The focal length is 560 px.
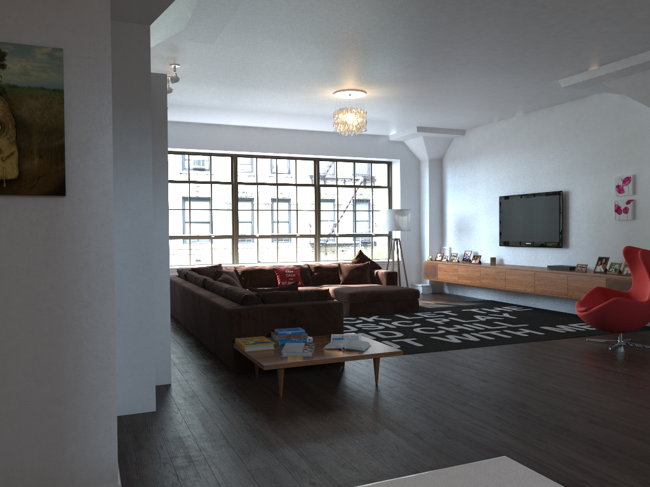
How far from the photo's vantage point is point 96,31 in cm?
238

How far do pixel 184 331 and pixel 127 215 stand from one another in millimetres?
3385

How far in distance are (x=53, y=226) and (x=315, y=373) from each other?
284 centimetres

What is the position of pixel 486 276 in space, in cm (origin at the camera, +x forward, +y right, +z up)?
(894, 256, -53)

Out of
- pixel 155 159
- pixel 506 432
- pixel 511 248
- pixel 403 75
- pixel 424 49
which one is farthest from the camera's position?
pixel 511 248

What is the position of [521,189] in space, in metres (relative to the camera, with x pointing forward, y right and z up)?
(8.83, 3.08, 0.84)

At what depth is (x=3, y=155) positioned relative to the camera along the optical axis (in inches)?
87.5

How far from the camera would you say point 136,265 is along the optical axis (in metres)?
3.67

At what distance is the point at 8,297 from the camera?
226 centimetres

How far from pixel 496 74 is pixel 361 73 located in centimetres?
157

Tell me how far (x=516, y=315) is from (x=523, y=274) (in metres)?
0.73

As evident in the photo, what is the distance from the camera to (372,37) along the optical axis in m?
5.24

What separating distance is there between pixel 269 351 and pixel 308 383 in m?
0.41

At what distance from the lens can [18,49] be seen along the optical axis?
224 centimetres

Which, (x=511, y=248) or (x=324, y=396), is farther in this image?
(x=511, y=248)

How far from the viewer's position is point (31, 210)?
2290mm

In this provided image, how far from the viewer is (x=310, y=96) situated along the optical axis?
7.52m

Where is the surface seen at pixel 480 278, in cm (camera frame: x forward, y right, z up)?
(908, 250, -56)

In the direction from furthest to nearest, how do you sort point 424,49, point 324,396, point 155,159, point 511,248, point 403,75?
point 511,248, point 403,75, point 424,49, point 155,159, point 324,396

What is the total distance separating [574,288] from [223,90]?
17.1 ft

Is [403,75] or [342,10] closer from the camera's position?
[342,10]

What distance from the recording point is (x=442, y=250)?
10753 mm

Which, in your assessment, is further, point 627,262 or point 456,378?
point 627,262
